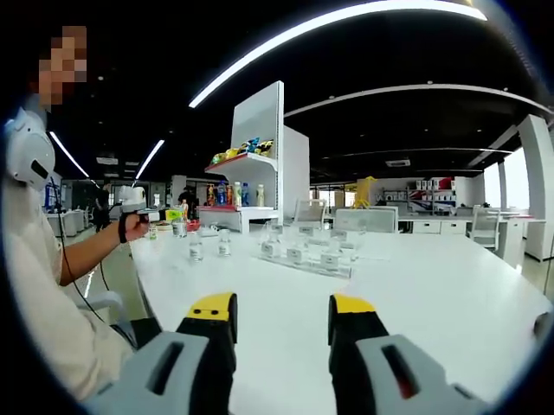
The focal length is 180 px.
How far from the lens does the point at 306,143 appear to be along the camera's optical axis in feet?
12.94

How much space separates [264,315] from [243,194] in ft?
4.50

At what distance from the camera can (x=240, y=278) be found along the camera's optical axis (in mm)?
415

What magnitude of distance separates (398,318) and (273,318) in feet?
0.67

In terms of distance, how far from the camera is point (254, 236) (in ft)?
3.45

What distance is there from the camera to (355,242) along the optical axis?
1.473 feet

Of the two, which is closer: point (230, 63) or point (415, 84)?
point (230, 63)

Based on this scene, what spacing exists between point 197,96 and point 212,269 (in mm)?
2685

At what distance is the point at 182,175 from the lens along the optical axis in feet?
17.65

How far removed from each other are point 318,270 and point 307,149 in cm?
385.1

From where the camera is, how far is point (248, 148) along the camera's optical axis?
1266 mm

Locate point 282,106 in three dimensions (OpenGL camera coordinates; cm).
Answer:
(-0.7, 89.6, -143.4)

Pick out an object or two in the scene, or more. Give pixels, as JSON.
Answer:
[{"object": "light short-sleeved shirt", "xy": [39, 293]}]

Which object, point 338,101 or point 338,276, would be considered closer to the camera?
point 338,276

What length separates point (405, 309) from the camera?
0.742ft

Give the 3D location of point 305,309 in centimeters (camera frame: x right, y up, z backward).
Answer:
(3.9, -17.5, -28.1)

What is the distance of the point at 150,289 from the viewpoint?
28.7 cm

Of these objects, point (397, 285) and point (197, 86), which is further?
point (197, 86)
